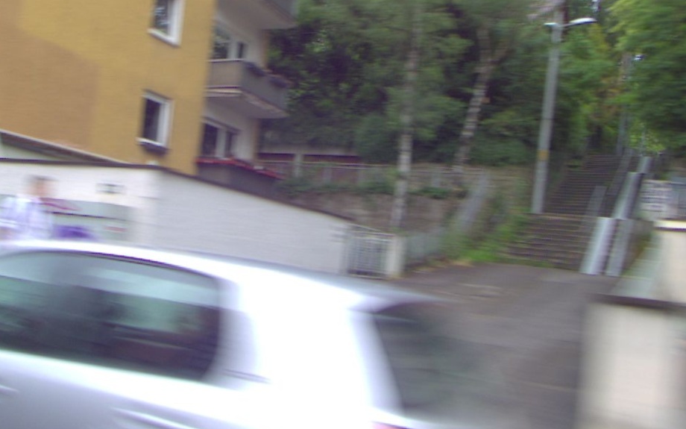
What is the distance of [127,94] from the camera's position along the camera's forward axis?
18316mm

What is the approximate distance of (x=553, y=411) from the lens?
7.61 m

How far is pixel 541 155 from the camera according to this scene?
89.6 feet

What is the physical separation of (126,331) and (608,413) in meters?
4.84

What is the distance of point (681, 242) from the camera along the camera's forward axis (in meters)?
16.5

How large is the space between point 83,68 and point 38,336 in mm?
15169

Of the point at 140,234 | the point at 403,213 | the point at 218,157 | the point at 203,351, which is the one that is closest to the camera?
the point at 203,351

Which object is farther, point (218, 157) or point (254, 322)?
point (218, 157)

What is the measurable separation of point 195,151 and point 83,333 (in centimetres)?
1858

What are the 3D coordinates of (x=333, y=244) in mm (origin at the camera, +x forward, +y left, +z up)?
(13437, 196, -525)

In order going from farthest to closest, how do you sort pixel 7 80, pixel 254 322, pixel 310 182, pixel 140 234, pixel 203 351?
pixel 310 182, pixel 7 80, pixel 140 234, pixel 203 351, pixel 254 322

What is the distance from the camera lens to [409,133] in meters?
23.9

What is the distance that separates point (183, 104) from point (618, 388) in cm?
1616

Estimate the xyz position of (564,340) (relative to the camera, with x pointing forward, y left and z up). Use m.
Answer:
(11.14, -3.15, -1.77)

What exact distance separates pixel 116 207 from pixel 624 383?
576 cm

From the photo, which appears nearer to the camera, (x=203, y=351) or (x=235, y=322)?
(x=235, y=322)

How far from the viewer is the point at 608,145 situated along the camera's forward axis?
54056 mm

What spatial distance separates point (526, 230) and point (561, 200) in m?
6.78

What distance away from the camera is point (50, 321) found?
2.85 metres

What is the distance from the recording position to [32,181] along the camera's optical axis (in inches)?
369

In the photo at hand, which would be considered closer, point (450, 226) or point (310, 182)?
point (450, 226)

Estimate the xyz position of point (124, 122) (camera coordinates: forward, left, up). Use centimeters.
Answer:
(1821, 554, 225)

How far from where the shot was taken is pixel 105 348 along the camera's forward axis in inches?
124
